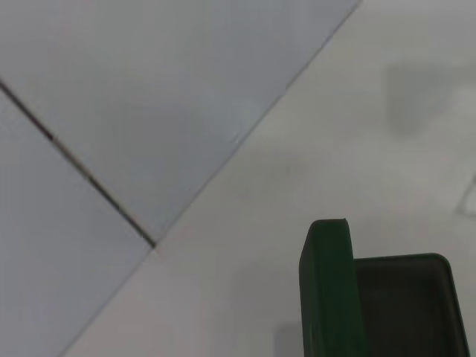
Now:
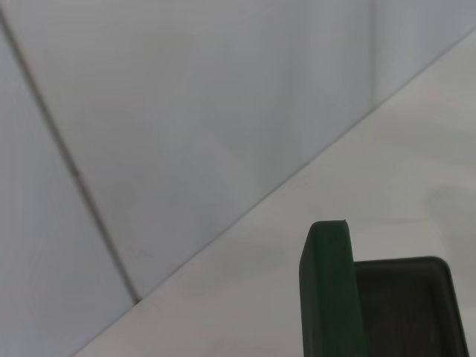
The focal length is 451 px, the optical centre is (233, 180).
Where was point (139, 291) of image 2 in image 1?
[152, 236]
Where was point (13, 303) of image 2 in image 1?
[25, 274]
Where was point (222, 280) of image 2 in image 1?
[231, 212]
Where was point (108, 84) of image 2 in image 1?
[58, 36]
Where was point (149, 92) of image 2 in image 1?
[107, 34]
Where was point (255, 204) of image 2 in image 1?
[255, 126]
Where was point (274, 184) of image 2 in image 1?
[271, 101]
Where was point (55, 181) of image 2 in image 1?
[31, 151]
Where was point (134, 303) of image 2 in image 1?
[149, 247]
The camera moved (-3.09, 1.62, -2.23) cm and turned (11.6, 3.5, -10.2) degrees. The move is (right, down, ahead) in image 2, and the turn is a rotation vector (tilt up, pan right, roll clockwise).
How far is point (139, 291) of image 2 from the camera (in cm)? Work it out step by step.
Same point in image 1: (152, 236)
Lens distortion: small
With the camera's turn undone = (152, 236) rotated by (-11.6, -3.5, 10.2) degrees = (101, 314)
Parallax in x = 101 - 139 = -38 px
Pixels from centre = 101 - 233 = -132 px
Depth = (focal length · move right - pixels from centre · move ahead) / parallax = (451 · (-3.09) - (-132) · (-2.23)) / (-38) = (-1393.59 - 294.36) / (-38) = -1687.95 / (-38) = 44.4 cm
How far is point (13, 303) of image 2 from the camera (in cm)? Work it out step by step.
Same point in image 1: (25, 274)
Lens distortion: small
With the camera's turn undone = (25, 274) rotated by (-11.6, -3.5, 10.2) degrees = (-46, 333)
Parallax in x = -46 - 13 = -59 px
Pixels from centre = -46 - 233 = -279 px
Depth = (focal length · move right - pixels from centre · move ahead) / parallax = (451 · (-3.09) - (-279) · (-2.23)) / (-59) = (-1393.59 - 622.17) / (-59) = -2015.76 / (-59) = 34.2 cm
